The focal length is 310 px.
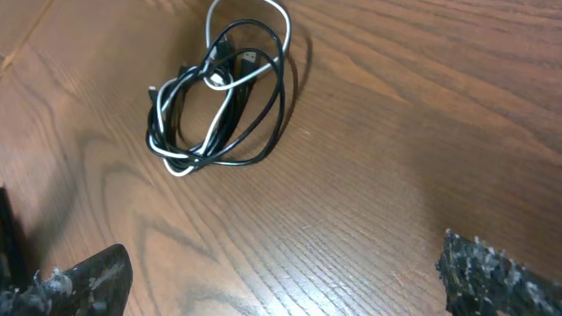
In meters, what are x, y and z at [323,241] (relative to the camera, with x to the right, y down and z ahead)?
(0.029, 0.058, 0.216)

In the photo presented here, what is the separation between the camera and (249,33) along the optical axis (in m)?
0.325

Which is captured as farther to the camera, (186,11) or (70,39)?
(70,39)

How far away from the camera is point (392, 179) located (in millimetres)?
206

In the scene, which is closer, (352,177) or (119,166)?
(352,177)

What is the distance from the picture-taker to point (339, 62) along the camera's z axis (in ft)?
0.844

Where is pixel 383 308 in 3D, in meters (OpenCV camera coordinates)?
(0.061, 0.090, 0.184)

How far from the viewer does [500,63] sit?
0.645 ft

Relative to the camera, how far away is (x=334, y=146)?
0.770 ft

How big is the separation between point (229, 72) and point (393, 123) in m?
0.168

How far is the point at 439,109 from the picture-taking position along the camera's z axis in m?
0.206

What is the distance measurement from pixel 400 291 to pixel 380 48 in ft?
0.574

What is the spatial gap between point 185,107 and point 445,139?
0.831ft

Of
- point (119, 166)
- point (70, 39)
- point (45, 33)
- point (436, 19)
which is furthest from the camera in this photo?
point (45, 33)

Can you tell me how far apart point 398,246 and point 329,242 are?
4.5cm

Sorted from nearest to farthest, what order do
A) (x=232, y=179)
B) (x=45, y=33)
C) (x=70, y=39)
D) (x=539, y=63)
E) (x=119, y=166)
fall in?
(x=539, y=63) < (x=232, y=179) < (x=119, y=166) < (x=70, y=39) < (x=45, y=33)

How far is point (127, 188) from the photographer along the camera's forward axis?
340mm

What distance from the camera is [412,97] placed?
0.714 ft

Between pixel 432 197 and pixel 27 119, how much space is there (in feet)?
2.167

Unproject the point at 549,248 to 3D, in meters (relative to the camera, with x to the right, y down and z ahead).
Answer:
(0.136, 0.046, 0.158)

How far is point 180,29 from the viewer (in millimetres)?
391

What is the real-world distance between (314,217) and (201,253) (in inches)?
4.16
